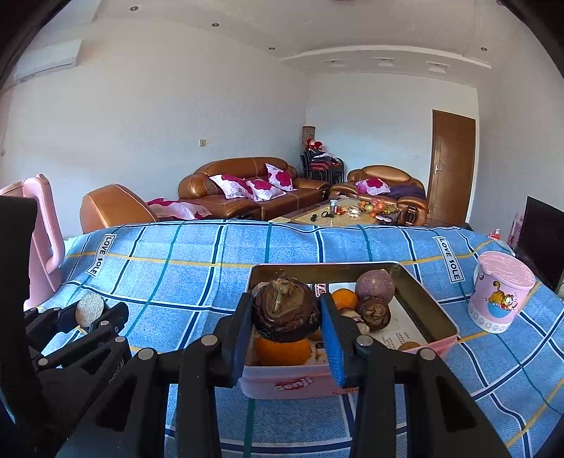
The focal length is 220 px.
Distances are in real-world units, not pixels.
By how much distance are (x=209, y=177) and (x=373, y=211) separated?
1770 mm

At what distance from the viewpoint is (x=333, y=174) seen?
3.694 metres

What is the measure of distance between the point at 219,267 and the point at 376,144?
164.08 inches

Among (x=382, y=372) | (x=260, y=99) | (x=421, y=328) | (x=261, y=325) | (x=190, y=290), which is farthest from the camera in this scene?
(x=260, y=99)

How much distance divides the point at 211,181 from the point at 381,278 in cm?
233.3

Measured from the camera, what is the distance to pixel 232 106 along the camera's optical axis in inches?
101.63

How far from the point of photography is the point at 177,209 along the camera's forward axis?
129.0cm

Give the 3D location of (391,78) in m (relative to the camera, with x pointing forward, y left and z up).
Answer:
(2.873, -2.059, 3.142)

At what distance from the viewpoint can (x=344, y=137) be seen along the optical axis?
12.479 feet

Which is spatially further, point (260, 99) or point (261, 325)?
point (260, 99)

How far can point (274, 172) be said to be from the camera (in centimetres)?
297.8

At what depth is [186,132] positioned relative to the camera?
217.0cm

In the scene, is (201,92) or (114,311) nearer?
(114,311)

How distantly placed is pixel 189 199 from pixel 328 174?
242.8cm

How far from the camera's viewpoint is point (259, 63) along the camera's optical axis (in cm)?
266.0

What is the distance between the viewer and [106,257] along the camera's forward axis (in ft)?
0.955

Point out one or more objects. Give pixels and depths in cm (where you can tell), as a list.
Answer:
- pink cartoon cup (501, 292)
- pink tin box (293, 382): 13.3 cm
- purple fruit (374, 286): 22.5 cm
- dark brown fruit (286, 310): 10.2 cm

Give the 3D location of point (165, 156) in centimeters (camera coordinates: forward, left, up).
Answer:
(204.9, 134.3, 97.0)
